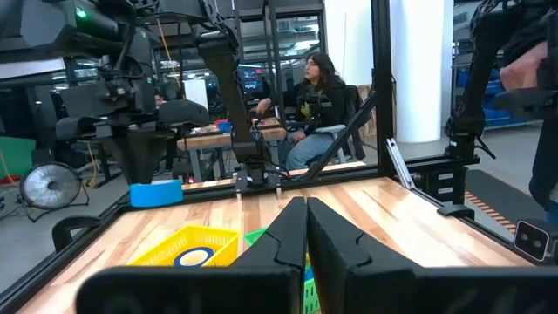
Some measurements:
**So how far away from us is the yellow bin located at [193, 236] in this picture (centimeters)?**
48.0 centimeters

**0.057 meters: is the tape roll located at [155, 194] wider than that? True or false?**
False

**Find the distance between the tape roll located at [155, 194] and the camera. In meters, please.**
0.339 meters

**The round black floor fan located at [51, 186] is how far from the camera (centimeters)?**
318.7 centimeters

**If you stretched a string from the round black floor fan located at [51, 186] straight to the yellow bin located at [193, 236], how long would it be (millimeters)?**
3670 millimeters

